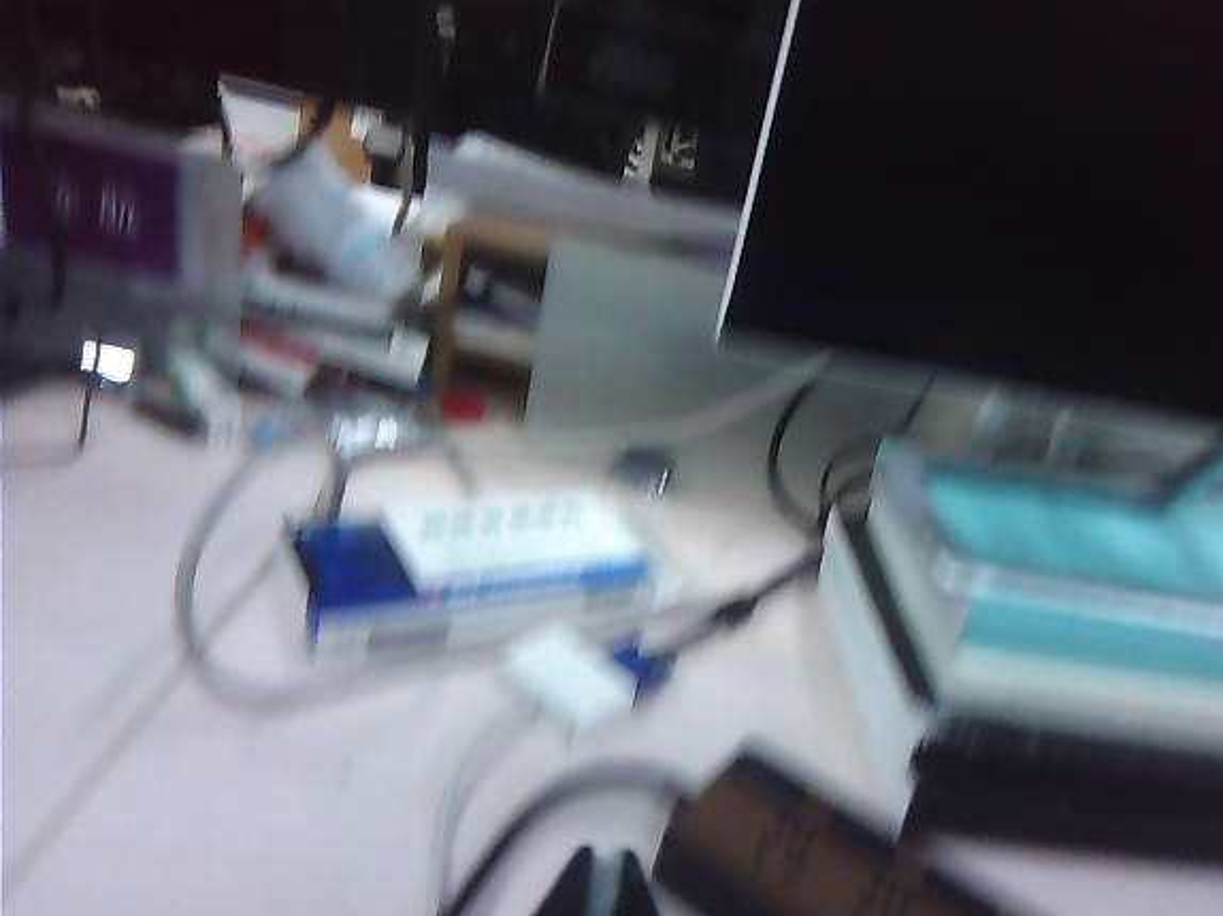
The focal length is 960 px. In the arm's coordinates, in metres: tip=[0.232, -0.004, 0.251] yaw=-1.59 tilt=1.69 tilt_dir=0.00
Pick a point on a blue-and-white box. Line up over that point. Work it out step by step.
Blue-and-white box: pixel (471, 569)
Where the gripper would land: below the image
Gap right in the image ≈ -0.087 m
Gap up in the image ≈ 0.394 m
Image right, in the arm's axes = (cos(yaw), sin(yaw)) = (cos(-1.59), sin(-1.59)) = (-0.019, -1.000)
Image up, in the arm's axes = (-sin(yaw), cos(yaw)) = (1.000, -0.019)
Move = gap right × image right + gap up × image up = -0.087 × (-0.019, -1.000) + 0.394 × (1.000, -0.019) = (0.396, 0.080) m
Goal = tip + move = (0.232, -0.004) + (0.396, 0.080) = (0.628, 0.076) m
Distance to move = √(0.396² + 0.080²) = 0.404 m
Already lined up (within 0.02 m)? 0.404 ≥ 0.02, so no
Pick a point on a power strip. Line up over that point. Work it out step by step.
Power strip: pixel (853, 900)
Where the gripper would land: below the image
Gap right in the image ≈ 0.102 m
Gap up in the image ≈ 0.206 m
Image right, in the arm's axes = (cos(yaw), sin(yaw)) = (cos(-1.59), sin(-1.59)) = (-0.019, -1.000)
Image up, in the arm's axes = (-sin(yaw), cos(yaw)) = (1.000, -0.019)
Move = gap right × image right + gap up × image up = 0.102 × (-0.019, -1.000) + 0.206 × (1.000, -0.019) = (0.204, -0.106) m
Goal = tip + move = (0.232, -0.004) + (0.204, -0.106) = (0.436, -0.110) m
Distance to move = √(0.204² + (-0.106)²) = 0.230 m
Already lined up (within 0.02 m)? 0.230 ≥ 0.02, so no
